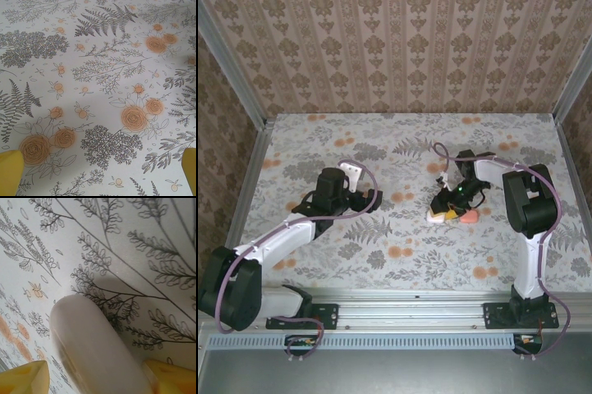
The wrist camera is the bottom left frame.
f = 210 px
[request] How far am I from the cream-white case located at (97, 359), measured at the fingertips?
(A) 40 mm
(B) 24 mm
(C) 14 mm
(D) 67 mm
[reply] (B)
